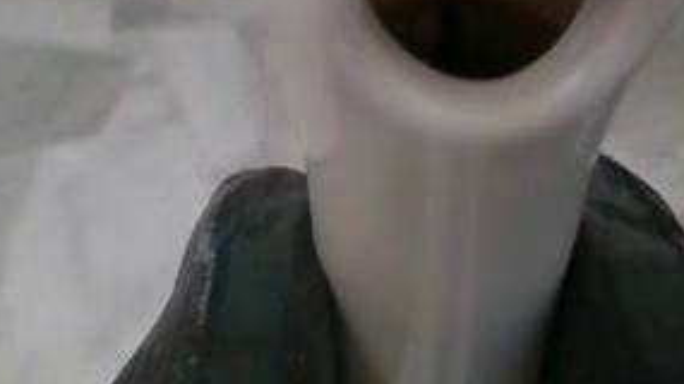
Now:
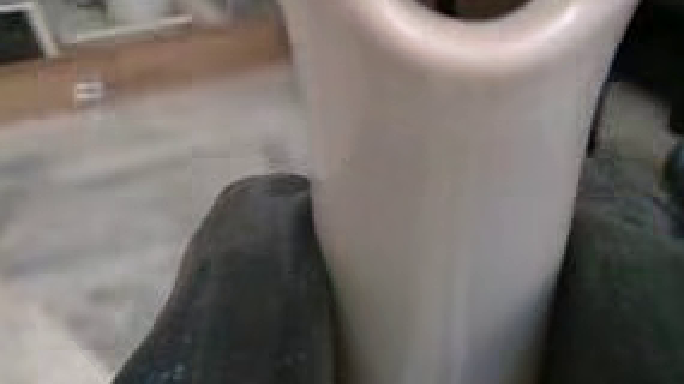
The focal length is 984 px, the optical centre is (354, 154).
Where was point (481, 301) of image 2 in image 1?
moved
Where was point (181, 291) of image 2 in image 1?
on the gripper
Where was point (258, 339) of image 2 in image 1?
on the gripper
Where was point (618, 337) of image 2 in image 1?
on the gripper
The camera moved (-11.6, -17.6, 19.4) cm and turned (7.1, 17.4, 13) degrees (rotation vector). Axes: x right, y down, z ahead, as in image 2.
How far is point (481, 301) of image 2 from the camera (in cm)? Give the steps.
Same point in image 1: it moved, so can't triangulate
Estimated depth ≈ 7.6 cm
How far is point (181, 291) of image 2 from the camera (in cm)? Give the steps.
Same point in image 1: it moves with the camera, so can't triangulate
Estimated depth ≈ 7.9 cm
